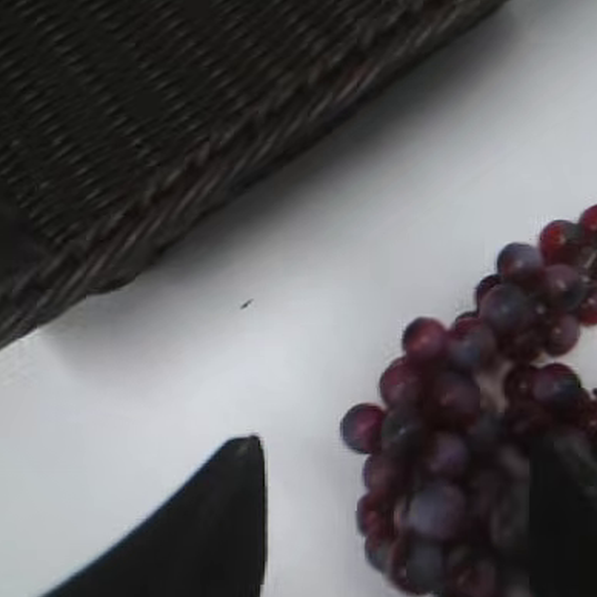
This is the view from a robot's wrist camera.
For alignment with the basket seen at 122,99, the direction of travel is left.
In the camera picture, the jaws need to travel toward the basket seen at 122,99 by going up.
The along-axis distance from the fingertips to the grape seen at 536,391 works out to 6.0 in.
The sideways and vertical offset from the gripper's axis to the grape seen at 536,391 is 2.1 in to the right and 2.4 in down.
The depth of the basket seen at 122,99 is 13.2 in.
